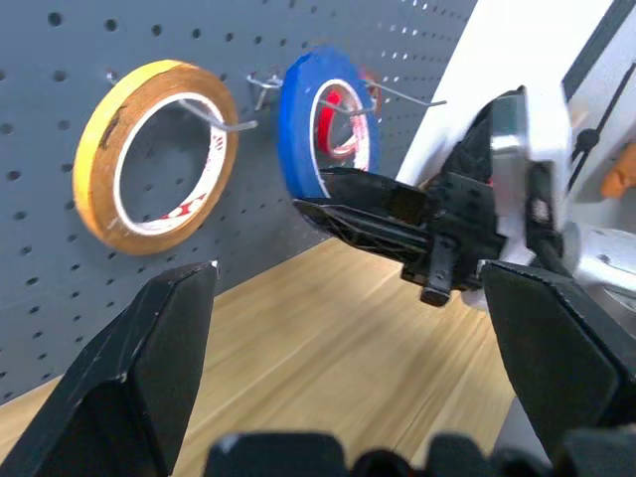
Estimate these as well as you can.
Input: Which of these is closer to the viewer: point 441,203 or point 395,39?
(1) point 395,39
(2) point 441,203
Output: (2) point 441,203
Input: Estimate how far from the lens point 332,421 is.
(1) 47.2 cm
(2) 33.0 cm
Output: (2) 33.0 cm
Input: What's the range from the camera to point 340,295?
(1) 99.0 cm
(2) 45.0 cm
Output: (2) 45.0 cm
Input: I need to know if point 366,160 is closer than 60 cm to the camera.
(1) No
(2) Yes
Output: (2) Yes
Input: Could you estimate how far point 533,339 is from the camera?
(1) 8.2 cm
(2) 17.1 cm
(3) 11.8 cm
(4) 5.7 cm
Output: (1) 8.2 cm
Input: At what distance from the camera does point 149,163 appear?
(1) 6.4 cm
(2) 3.3 cm
(3) 23.7 cm
(4) 12.3 cm
Output: (3) 23.7 cm
